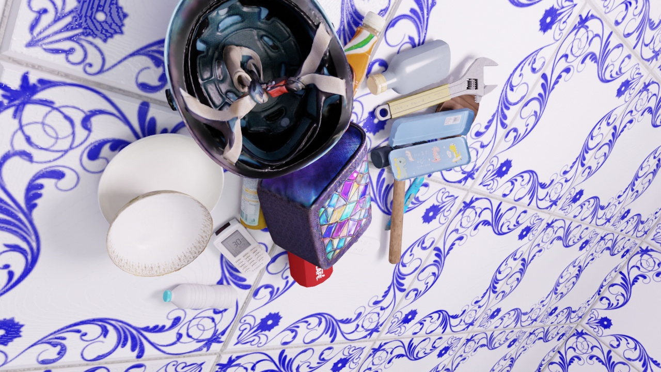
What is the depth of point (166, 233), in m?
0.652
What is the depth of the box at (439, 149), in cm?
94.3
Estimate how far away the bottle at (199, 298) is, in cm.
86.5
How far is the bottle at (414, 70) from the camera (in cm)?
84.9
